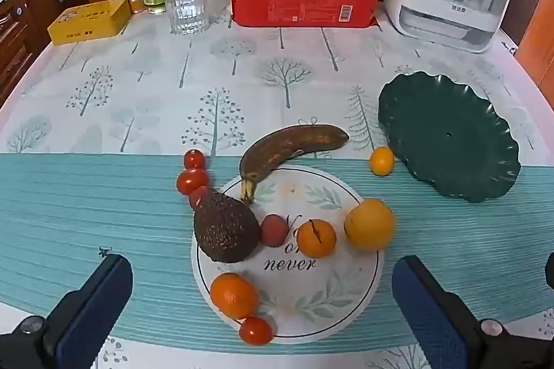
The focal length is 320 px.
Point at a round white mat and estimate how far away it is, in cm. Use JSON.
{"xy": [342, 299], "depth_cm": 28.9}
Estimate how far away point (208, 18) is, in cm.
58.0
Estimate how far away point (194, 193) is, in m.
0.334
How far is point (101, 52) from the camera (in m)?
0.550
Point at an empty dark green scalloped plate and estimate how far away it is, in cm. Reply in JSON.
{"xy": [448, 134], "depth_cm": 40.7}
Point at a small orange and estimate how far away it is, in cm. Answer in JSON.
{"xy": [381, 161], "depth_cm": 35.7}
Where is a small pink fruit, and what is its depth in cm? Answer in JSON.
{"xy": [275, 230], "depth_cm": 30.8}
